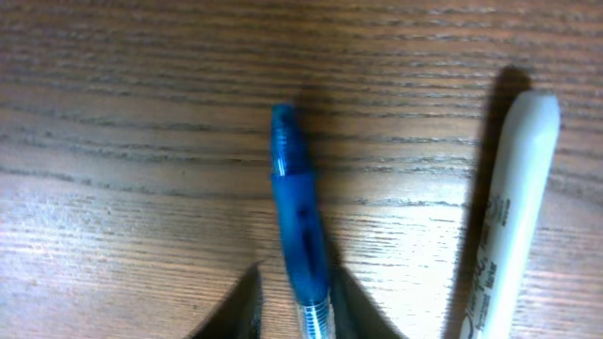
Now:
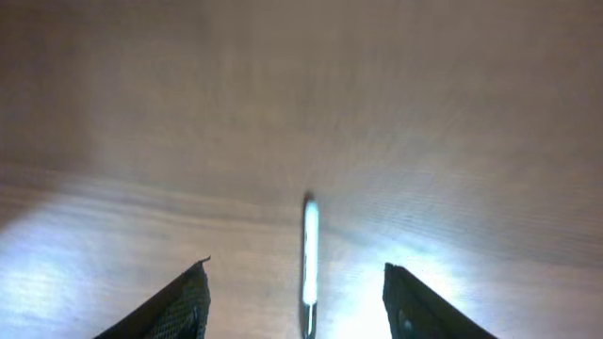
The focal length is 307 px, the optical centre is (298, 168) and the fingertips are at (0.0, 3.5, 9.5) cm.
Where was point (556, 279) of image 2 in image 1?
out of view
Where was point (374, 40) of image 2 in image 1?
out of view
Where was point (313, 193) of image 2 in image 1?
[528, 79]
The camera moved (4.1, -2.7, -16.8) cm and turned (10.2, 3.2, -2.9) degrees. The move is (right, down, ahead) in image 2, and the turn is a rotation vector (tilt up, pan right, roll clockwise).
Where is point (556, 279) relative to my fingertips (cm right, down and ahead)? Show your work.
Match in image 1: out of view, so can't triangulate
Depth by eye: about 24.9 cm
Right of the camera: about 21.2 cm
Down from the camera: about 9.1 cm
Offset = (right, down, depth) - fingertips = (21.2, 9.1, 24.9) - (0.0, 3.5, 9.5) = (21.2, 5.6, 15.4) cm
Between the fingers? no
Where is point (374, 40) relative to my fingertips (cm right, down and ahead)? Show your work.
Match in image 1: out of view, so can't triangulate
Depth by eye: about 22.3 cm
Right of the camera = (x - centre x) * depth / focal length = (374 - 298) * 22.3 / 307 = 5.5 cm
Down from the camera = (y - centre y) * depth / focal length = (40 - 168) * 22.3 / 307 = -9.3 cm
Offset = (right, down, depth) - fingertips = (5.5, -9.3, 22.3) - (0.0, 3.5, 9.5) = (5.5, -12.8, 12.8) cm
Between the fingers? no
